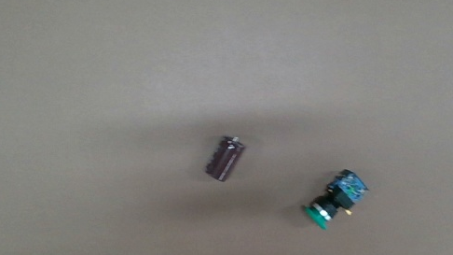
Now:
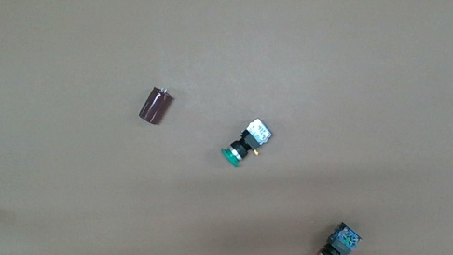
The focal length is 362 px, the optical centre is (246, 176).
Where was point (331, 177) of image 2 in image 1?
[425, 231]
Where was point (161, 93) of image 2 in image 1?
[234, 145]
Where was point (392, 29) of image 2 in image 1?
out of view
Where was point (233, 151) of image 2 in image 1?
[322, 212]
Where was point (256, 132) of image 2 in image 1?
[350, 189]
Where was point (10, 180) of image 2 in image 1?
[38, 250]
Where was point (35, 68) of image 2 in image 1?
[66, 113]
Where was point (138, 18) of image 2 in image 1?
[199, 48]
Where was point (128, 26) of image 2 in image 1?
[186, 59]
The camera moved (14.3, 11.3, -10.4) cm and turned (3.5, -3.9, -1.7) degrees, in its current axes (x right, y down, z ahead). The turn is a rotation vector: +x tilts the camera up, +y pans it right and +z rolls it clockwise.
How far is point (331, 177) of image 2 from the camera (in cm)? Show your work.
Match in image 1: (425, 231)
Lens distortion: small
With the camera's turn undone = (425, 231) rotated by (-3.5, 3.9, 1.7) degrees = (457, 262)
Shift in x = 457 − 331 = 126 px
Pixels from centre = 457 − 246 = 211 px
Depth = (focal length × move right − pixels from centre × move ahead) / shift = (362 × 14.3 − 211 × (-10.4)) / 126 = (5176.6 − (-2194.4)) / 126 = 7371 / 126 = 58.5 cm
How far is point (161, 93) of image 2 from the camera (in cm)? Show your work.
Match in image 1: (234, 145)
Lens distortion: small
With the camera's turn undone = (234, 145) rotated by (-3.5, 3.9, 1.7) degrees = (259, 167)
Shift in x = 259 − 161 = 98 px
Pixels from centre = 259 − 246 = 13 px
Depth = (focal length × move right − pixels from centre × move ahead) / shift = (362 × 14.3 − 13 × (-10.4)) / 98 = (5176.6 − (-135.2)) / 98 = 5311.8 / 98 = 54.2 cm
